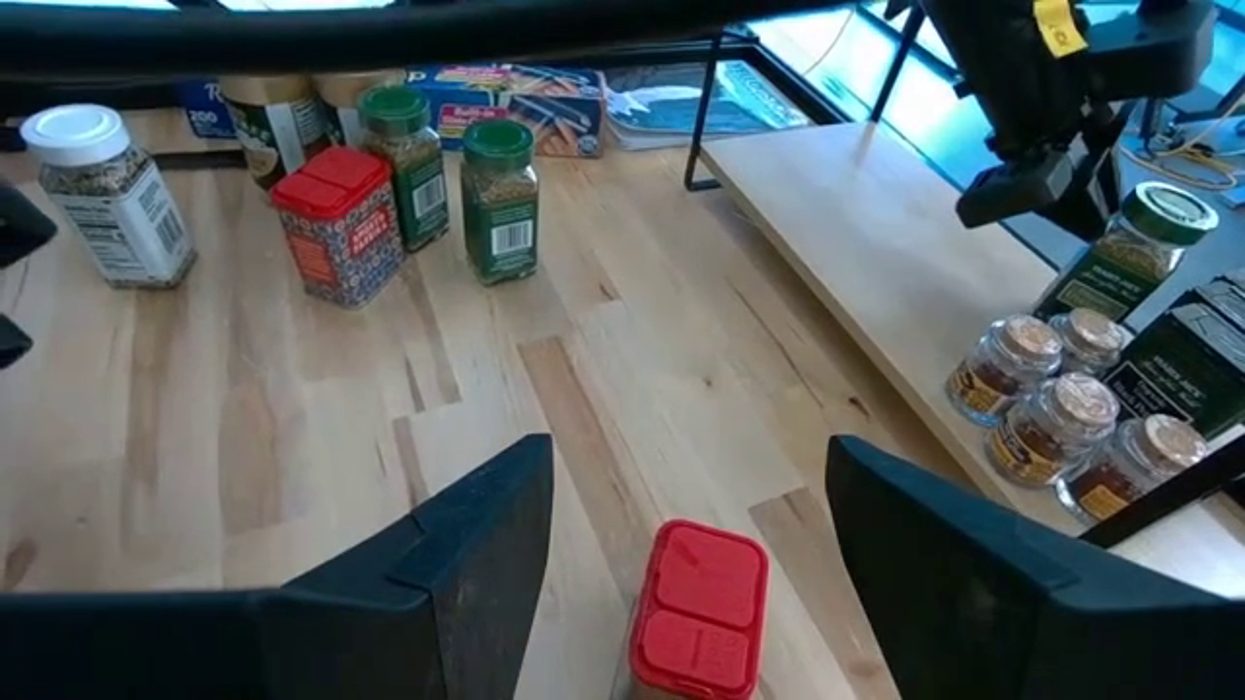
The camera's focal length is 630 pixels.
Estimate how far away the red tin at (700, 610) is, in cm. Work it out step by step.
True span ~ 5.0 cm
Endpoints: (637, 604), (764, 618)
Apparent span = sqrt((764 - 637)**2 + (618 - 604)**2) = 128 px
Distance from the camera = focal length * true span / apparent span = 630 * 5.0 / 128 = 24.6 cm
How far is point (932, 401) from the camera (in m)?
0.378
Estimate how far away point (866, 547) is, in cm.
9.0
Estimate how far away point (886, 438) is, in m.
0.412
